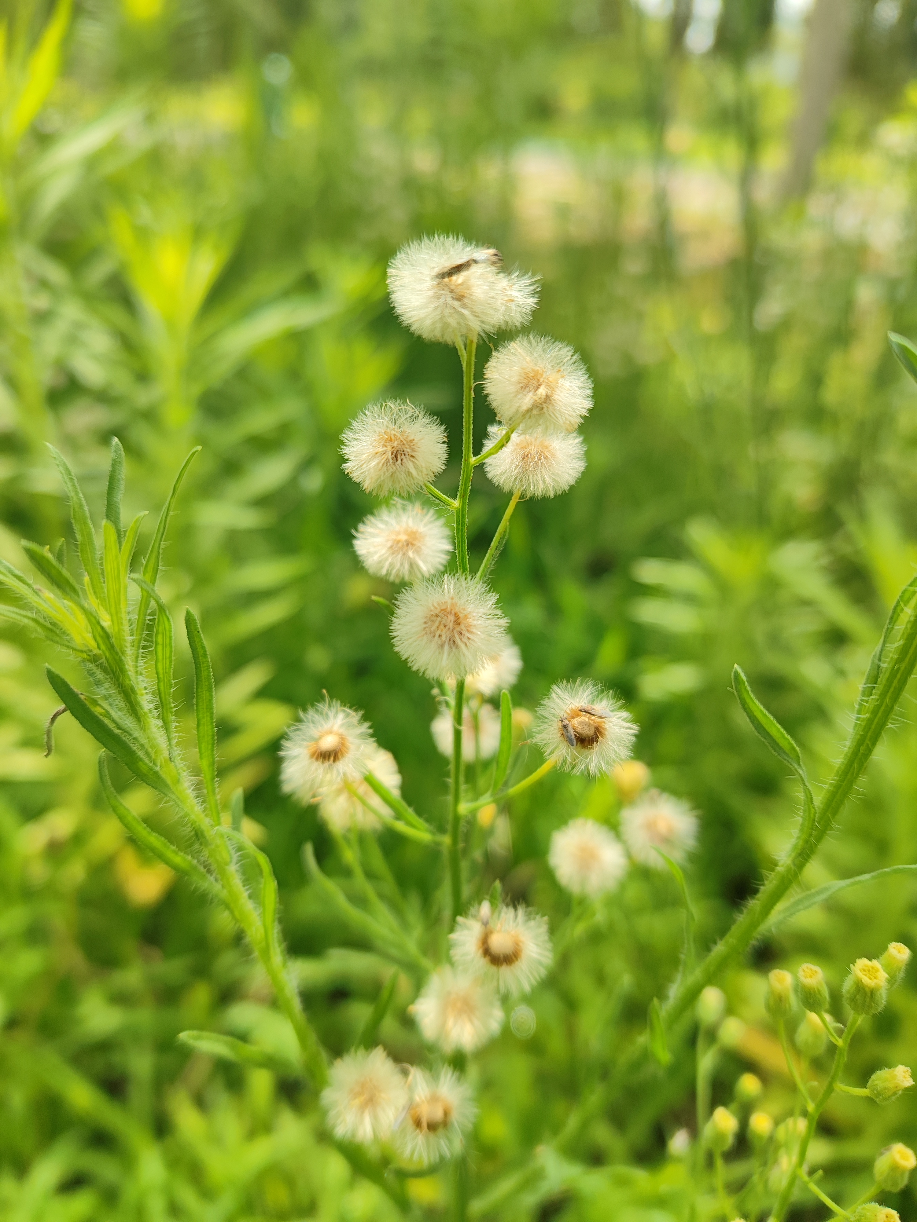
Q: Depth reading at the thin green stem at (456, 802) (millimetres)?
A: 143 millimeters.
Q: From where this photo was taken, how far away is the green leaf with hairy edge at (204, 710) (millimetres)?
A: 136 millimeters.
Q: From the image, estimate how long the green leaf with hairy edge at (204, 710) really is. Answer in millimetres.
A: 27 millimeters.
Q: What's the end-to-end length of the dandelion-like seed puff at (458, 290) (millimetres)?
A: 17 millimeters.
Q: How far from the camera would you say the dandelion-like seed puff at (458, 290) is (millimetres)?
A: 124 millimeters.
